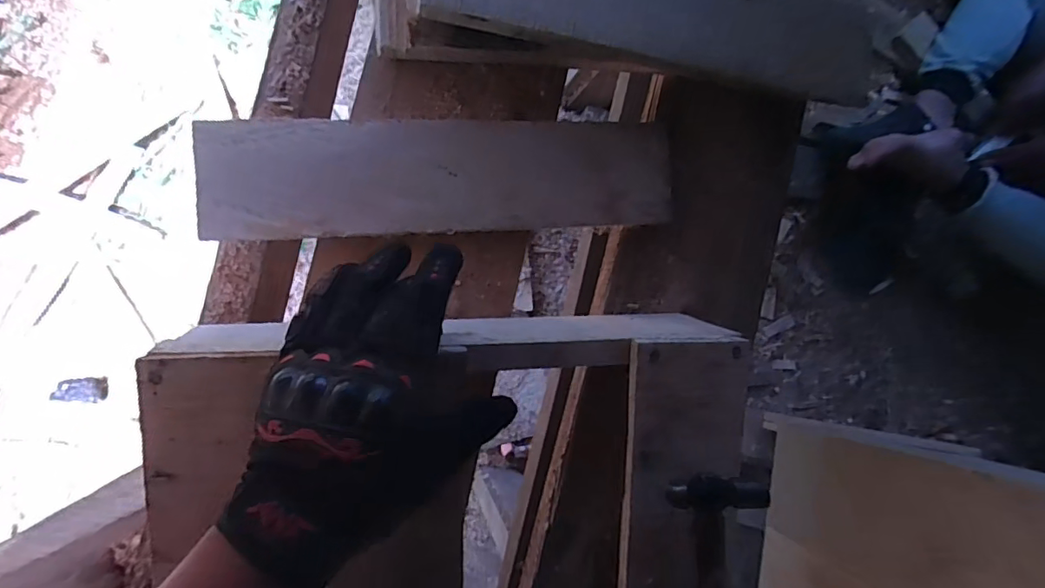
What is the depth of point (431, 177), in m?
0.438
